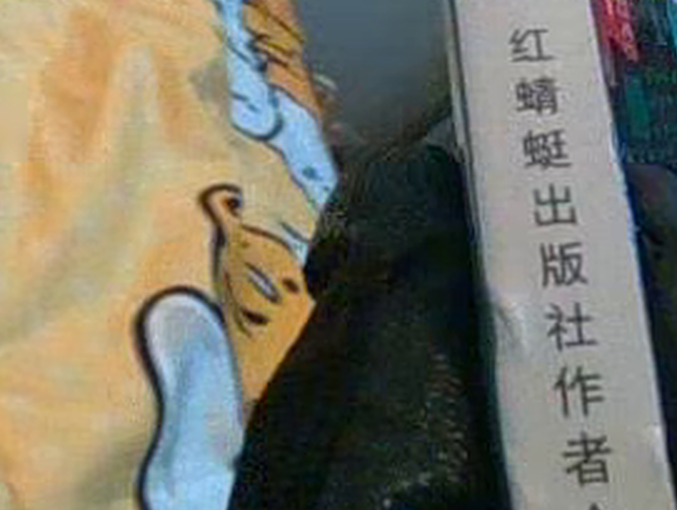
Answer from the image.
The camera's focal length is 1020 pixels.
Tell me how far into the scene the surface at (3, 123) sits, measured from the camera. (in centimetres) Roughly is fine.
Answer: 46 cm.
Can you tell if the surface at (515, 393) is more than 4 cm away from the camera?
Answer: Yes.
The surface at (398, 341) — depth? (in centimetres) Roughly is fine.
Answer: 7 cm.
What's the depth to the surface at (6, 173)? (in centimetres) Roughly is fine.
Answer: 44 cm.
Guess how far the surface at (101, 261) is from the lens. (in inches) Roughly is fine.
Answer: 17 in.
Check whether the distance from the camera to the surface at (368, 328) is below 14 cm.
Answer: Yes.
